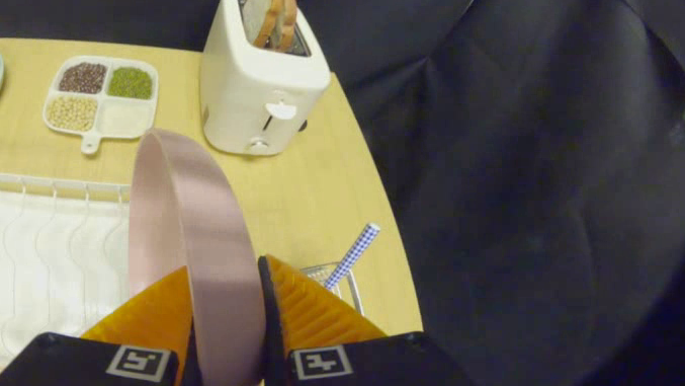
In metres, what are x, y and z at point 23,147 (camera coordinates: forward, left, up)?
(0.261, 0.394, 0.047)

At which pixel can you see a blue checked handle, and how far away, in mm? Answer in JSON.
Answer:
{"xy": [353, 254], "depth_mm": 281}

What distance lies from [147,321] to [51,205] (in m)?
0.308

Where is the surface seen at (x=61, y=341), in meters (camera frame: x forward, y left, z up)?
(0.055, 0.068, -0.054)

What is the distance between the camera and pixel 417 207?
976 millimetres

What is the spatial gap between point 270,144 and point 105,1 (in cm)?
43.3

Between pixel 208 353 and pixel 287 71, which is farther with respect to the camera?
pixel 287 71

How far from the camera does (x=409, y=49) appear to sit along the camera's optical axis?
803mm

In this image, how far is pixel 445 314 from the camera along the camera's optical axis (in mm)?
892

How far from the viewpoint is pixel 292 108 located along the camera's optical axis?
1.248ft

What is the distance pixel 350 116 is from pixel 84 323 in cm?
58.7

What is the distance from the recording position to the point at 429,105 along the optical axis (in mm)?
890

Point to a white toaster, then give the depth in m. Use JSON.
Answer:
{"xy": [255, 87], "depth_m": 0.344}

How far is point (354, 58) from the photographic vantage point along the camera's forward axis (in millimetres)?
772

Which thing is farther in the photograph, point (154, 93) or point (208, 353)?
point (154, 93)

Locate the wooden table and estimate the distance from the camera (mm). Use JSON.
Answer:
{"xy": [308, 189], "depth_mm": 488}

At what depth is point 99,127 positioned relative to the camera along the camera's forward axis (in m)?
0.335

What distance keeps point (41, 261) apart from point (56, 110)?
24.9 cm

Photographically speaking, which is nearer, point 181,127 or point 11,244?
point 11,244

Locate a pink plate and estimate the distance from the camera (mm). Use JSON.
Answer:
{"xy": [186, 219], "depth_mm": 106}

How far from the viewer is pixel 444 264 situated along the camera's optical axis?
2.971 feet
